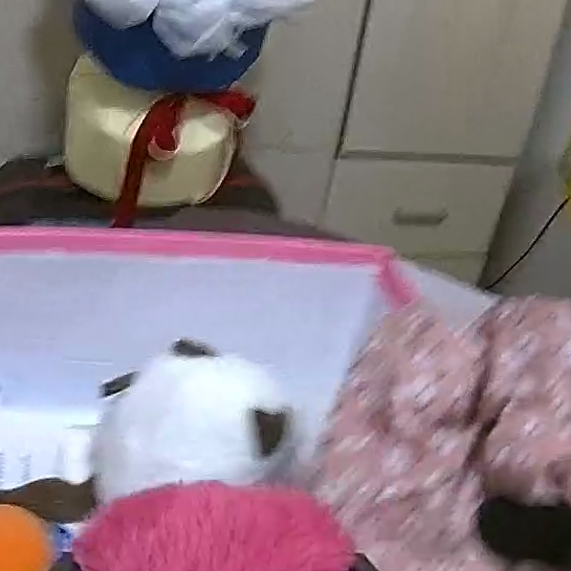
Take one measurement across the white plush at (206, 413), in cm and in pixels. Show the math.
Real size ≈ 7.6 cm
Edge pixels: (96, 428), (289, 403)
Apparent size = √((289 - 96)² + (428 - 403)²) = 195 px
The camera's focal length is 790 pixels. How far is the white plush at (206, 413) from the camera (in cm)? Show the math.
Distance = focal length · real size / apparent size = 790 · 7.6 / 195 = 30.8 cm
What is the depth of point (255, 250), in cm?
35.5
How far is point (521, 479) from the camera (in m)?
0.165
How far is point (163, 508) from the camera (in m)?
0.140
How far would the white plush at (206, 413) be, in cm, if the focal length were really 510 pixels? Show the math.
Distance = focal length · real size / apparent size = 510 · 7.6 / 195 = 19.9 cm
